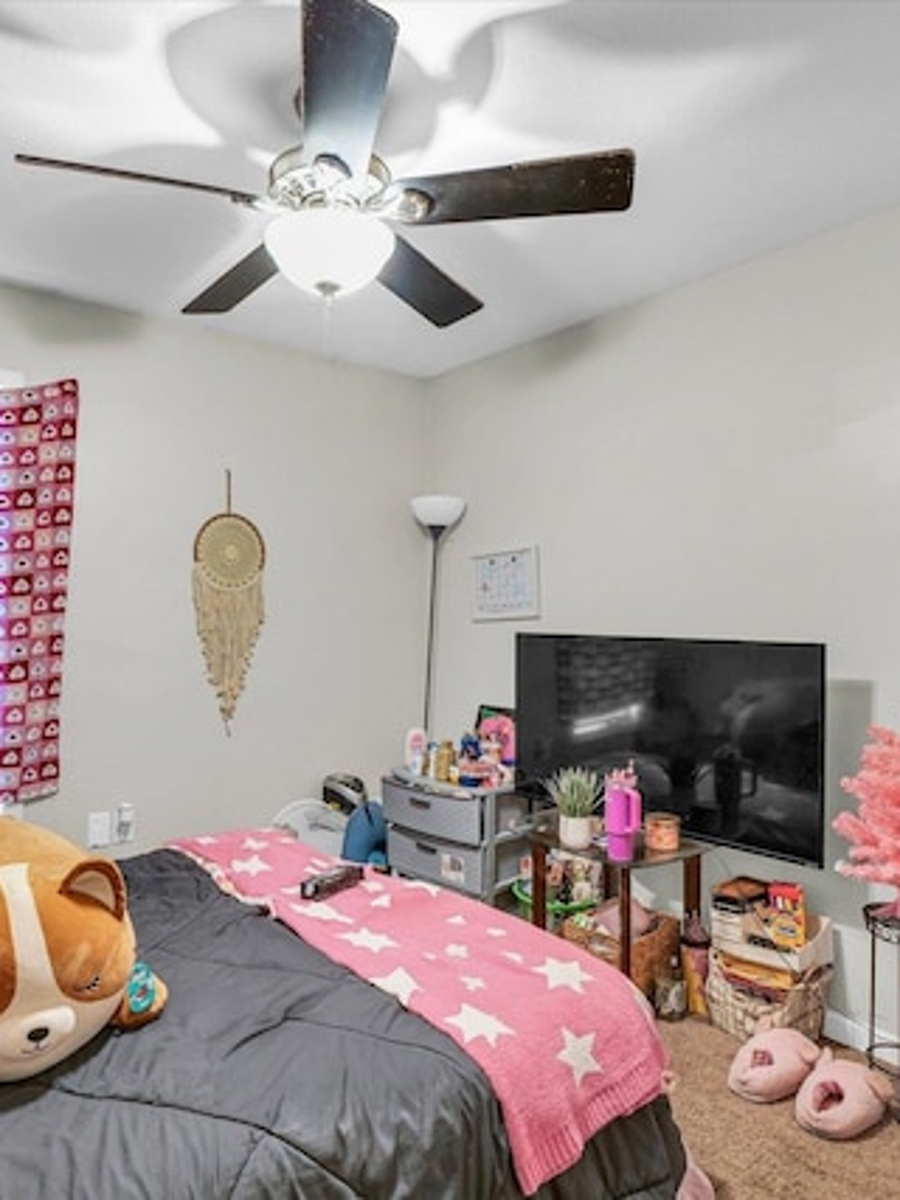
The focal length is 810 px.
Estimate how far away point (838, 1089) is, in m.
2.11
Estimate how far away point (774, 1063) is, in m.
2.26
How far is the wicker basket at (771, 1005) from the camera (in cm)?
251.0
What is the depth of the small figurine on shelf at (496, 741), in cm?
362.5
